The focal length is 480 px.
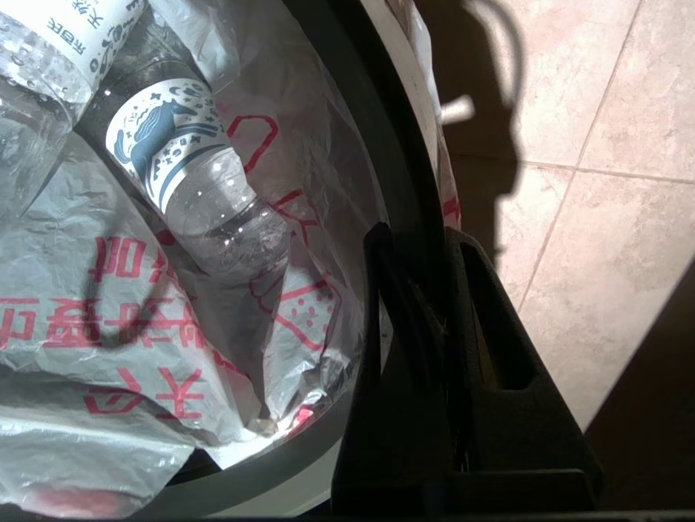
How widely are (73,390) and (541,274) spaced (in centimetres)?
42.5

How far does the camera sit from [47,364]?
201 millimetres

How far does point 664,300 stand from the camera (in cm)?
51.0

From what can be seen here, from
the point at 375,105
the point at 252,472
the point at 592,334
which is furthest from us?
the point at 592,334

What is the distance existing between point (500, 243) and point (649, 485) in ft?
1.934

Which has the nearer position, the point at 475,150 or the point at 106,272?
the point at 106,272

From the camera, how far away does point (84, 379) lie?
0.200 m

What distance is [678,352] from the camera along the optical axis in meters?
0.560

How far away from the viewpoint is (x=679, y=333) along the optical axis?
0.541 metres

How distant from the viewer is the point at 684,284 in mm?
497

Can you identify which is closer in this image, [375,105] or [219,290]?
[375,105]

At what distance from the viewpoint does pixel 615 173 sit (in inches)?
16.45

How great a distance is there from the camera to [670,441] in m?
0.670

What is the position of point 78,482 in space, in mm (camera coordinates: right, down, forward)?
(-99, 82, 187)

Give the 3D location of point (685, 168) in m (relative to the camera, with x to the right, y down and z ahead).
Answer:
(0.313, -0.085, 0.415)

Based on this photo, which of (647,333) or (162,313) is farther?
(647,333)

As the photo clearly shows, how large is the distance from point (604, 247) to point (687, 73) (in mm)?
173

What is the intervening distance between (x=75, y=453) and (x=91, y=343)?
4.0 centimetres

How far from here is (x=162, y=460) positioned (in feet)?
0.620

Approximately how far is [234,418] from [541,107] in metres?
0.338

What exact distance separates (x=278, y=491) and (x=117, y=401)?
0.242ft

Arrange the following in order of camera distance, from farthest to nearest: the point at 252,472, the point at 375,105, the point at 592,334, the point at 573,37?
the point at 592,334 > the point at 573,37 > the point at 252,472 > the point at 375,105

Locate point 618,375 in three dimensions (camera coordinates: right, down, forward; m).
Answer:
(0.346, 0.147, 0.582)
